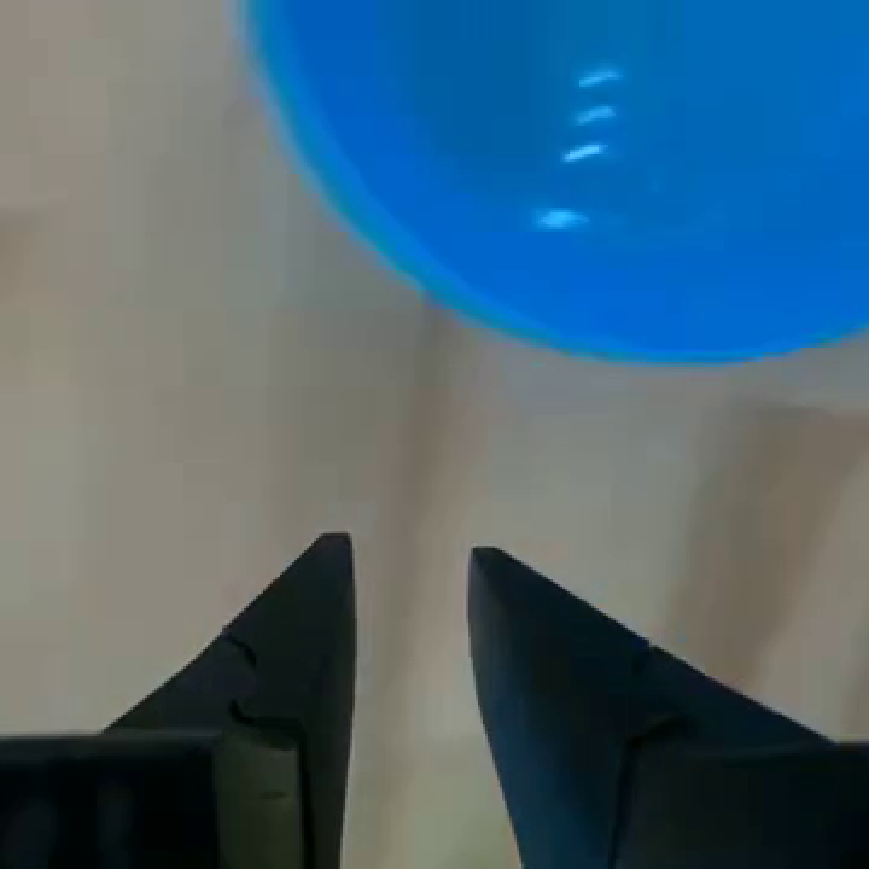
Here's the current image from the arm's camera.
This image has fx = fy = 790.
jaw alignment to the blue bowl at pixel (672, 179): right: 0.049 meters and up: 0.052 meters
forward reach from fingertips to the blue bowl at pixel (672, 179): 0.054 meters
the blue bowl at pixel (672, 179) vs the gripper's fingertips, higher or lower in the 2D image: higher
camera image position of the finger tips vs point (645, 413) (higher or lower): lower
